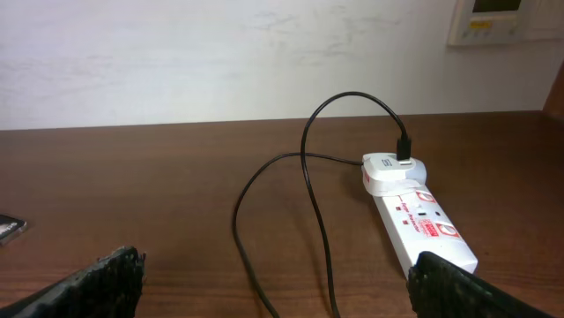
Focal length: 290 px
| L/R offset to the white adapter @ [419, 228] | 144 mm to the right |
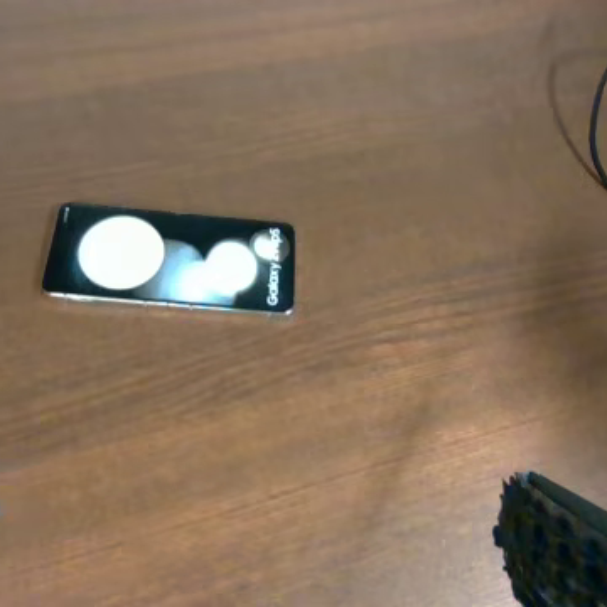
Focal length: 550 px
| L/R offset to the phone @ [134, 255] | 82 mm to the left |
